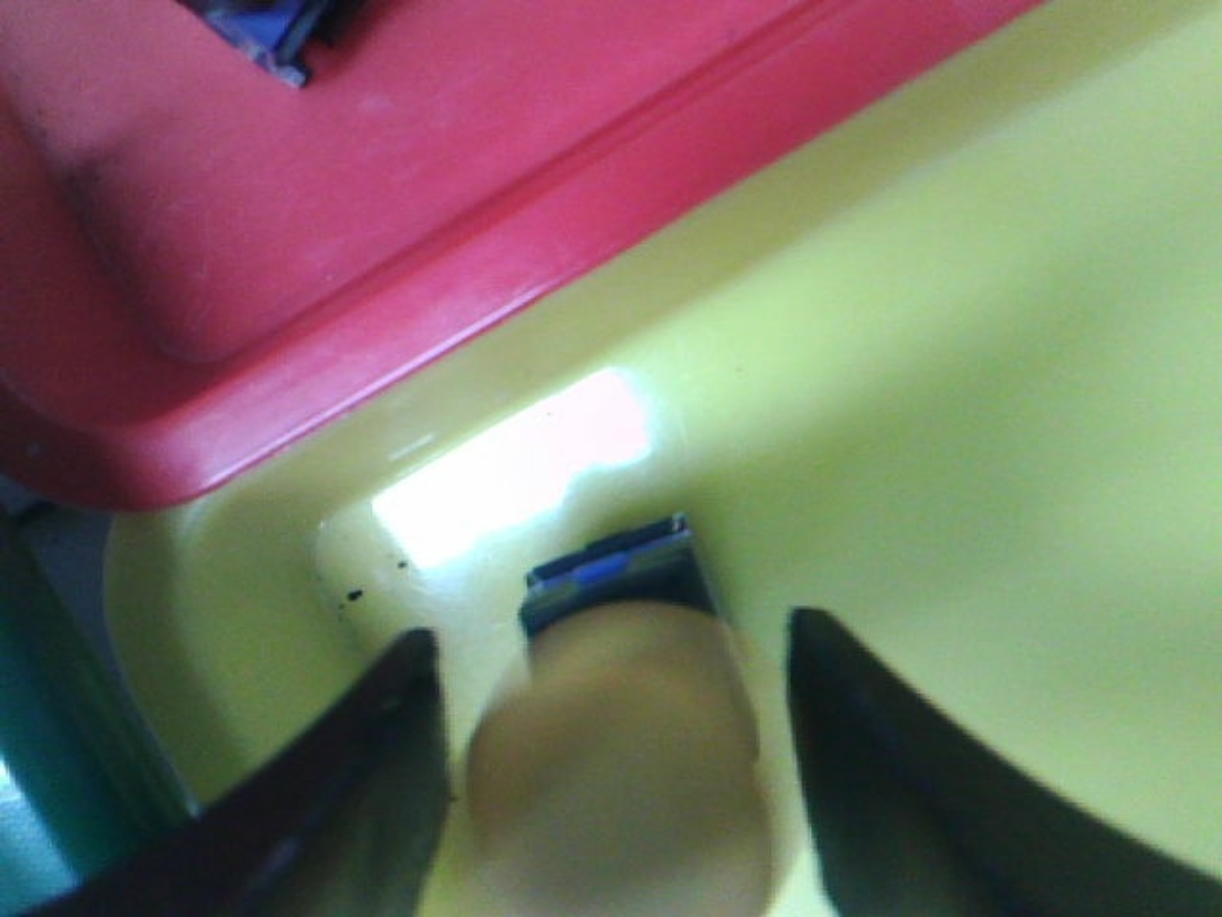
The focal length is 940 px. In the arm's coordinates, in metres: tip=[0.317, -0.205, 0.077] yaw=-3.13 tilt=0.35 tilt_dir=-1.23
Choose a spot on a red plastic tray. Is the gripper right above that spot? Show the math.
Red plastic tray: at (235, 249)
Where the gripper would land: (628, 694)
Error right in the image ≈ -0.081 m
Error up in the image ≈ 0.068 m
Image right, in the arm's axes = (cos(yaw), sin(yaw)) = (cos(-3.13), sin(-3.13)) = (-1.000, -0.012)
Image up, in the arm's axes = (-sin(yaw), cos(yaw)) = (0.012, -1.000)
Move = error right × image right + error up × image up = -0.081 × (-1.000, -0.012) + 0.068 × (0.012, -1.000) = (0.082, -0.067) m
Target = tip + move = (0.317, -0.205) + (0.082, -0.067) = (0.399, -0.272) m
Distance to move = √(0.082² + (-0.067)²) = 0.106 m
Lined up (within 0.02 m)? 0.106 ≥ 0.02, so no
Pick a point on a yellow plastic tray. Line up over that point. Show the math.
Yellow plastic tray: at (913, 371)
Where the gripper would land: (628, 694)
Error right in the image ≈ 0.045 m
Error up in the image ≈ 0.040 m
Image right, in the arm's axes = (cos(yaw), sin(yaw)) = (cos(-3.13), sin(-3.13)) = (-1.000, -0.012)
Image up, in the arm's axes = (-sin(yaw), cos(yaw)) = (0.012, -1.000)
Move = error right × image right + error up × image up = 0.045 × (-1.000, -0.012) + 0.040 × (0.012, -1.000) = (-0.045, -0.041) m
Target = tip + move = (0.317, -0.205) + (-0.045, -0.041) = (0.272, -0.246) m
Distance to move = √((-0.045)² + (-0.041)²) = 0.061 m
Lined up before the move (within 0.02 m)? 0.061 ≥ 0.02, so no
